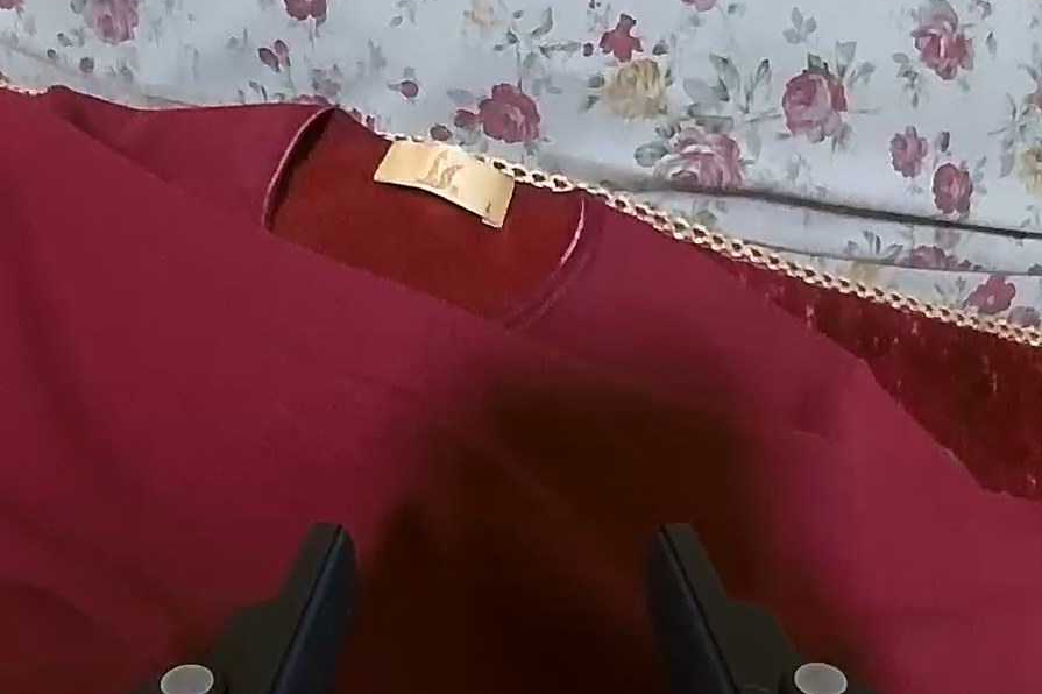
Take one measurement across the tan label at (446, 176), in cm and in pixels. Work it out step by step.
True span ~ 4.8 cm
Endpoints: (386, 153), (508, 201)
Span in pixels = sqrt((508 - 386)**2 + (201 - 153)**2) = 131 px
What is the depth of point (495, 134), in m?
0.266
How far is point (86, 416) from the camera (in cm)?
14.3
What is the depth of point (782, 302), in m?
0.256
